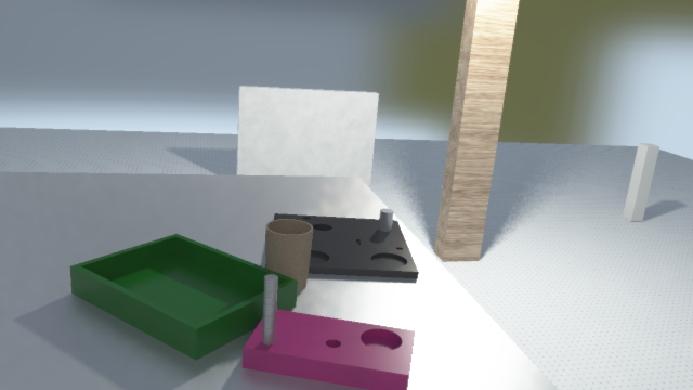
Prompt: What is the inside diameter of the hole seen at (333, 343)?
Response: about 1.4 centimeters

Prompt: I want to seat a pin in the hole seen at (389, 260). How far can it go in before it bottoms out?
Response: about 0.5 centimeters

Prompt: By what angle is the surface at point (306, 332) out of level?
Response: about 0°

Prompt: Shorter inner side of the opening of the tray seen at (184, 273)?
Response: about 12.3 centimeters

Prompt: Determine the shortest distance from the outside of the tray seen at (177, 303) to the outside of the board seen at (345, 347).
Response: about 0.5 centimeters

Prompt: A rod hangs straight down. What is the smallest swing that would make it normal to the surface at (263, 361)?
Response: about 90°

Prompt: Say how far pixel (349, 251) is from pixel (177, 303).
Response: about 24.2 centimeters

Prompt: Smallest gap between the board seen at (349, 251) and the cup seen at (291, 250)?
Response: about 1.0 centimeters

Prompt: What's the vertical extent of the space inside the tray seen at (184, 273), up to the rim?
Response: about 2.3 centimeters

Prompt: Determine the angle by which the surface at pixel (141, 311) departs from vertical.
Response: about 0°

